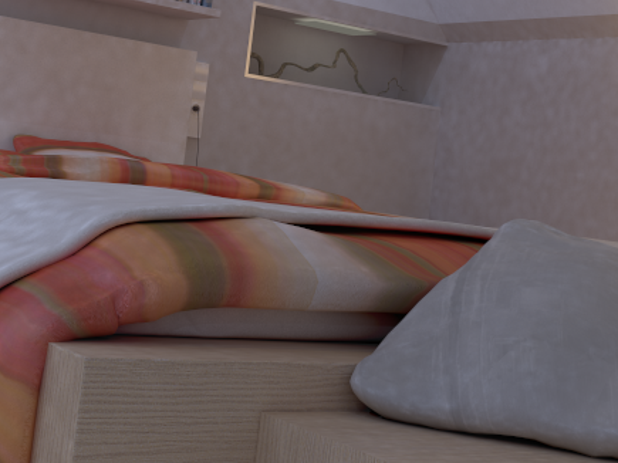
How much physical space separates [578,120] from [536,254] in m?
3.35

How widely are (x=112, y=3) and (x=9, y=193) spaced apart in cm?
289

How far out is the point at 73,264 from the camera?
139 centimetres

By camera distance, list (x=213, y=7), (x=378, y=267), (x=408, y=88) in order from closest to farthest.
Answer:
(x=378, y=267)
(x=213, y=7)
(x=408, y=88)

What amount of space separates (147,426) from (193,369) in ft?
0.24

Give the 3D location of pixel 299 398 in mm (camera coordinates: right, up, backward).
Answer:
(-11, -179, -1378)

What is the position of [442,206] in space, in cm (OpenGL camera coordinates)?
(57, 11, -543)

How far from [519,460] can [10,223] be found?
0.70 metres

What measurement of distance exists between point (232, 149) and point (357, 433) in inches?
143

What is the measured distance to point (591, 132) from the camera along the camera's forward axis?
15.7 feet

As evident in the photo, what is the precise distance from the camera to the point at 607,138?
4.73m

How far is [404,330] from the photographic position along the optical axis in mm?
1459

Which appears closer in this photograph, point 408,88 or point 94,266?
point 94,266

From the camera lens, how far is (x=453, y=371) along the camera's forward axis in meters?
1.37

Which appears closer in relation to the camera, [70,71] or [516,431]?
[516,431]

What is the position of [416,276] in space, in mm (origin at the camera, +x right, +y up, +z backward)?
(133, -54, -1570)

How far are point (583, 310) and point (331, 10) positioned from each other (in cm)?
379

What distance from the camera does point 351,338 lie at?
5.21ft

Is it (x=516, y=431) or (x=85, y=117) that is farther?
(x=85, y=117)

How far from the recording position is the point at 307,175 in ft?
16.7

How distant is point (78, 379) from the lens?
1228 millimetres

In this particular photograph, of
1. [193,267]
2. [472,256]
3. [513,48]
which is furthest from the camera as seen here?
[513,48]

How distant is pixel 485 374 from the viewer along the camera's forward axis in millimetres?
1360
